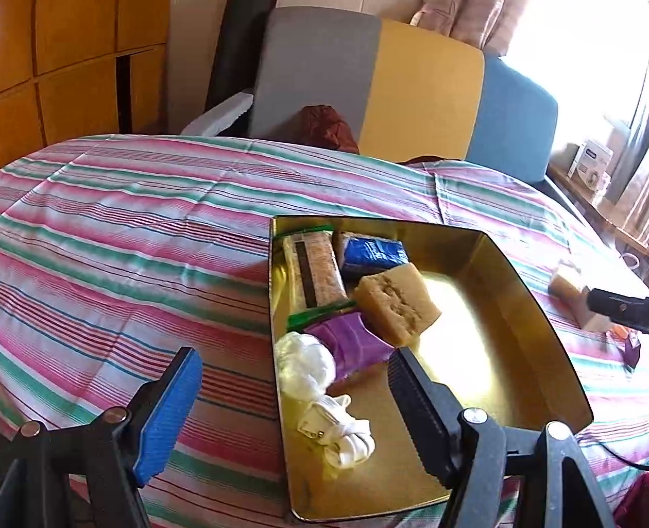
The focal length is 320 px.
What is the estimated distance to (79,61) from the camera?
22.68 inches

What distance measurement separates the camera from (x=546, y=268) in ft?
1.525

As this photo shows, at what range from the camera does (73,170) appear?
41.7cm

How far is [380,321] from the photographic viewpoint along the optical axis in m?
0.263

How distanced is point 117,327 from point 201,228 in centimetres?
16.3

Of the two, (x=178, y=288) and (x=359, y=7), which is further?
(x=359, y=7)

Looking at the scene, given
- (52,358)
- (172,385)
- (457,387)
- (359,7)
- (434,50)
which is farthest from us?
(359,7)

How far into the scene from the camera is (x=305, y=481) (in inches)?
7.09

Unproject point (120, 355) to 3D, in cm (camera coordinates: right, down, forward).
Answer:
(-16.7, 7.6, 21.4)

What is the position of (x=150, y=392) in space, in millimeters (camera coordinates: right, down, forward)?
(-51, 39, 79)

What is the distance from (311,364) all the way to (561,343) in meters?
0.250

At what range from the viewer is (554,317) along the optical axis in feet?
1.210

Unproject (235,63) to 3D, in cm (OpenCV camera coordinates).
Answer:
(-30.1, -71.5, 93.0)

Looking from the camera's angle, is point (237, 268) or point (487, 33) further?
point (487, 33)

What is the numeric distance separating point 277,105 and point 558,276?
3.095ft

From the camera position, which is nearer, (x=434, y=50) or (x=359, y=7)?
(x=434, y=50)

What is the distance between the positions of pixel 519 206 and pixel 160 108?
137.1cm

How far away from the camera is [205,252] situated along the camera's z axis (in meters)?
0.329

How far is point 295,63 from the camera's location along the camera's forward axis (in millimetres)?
890

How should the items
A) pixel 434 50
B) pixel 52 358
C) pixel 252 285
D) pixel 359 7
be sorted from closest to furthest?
pixel 52 358, pixel 252 285, pixel 434 50, pixel 359 7

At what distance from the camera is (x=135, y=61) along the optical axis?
821 millimetres

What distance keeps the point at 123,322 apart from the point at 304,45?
99.9 cm

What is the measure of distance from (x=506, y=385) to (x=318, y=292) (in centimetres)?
21.8
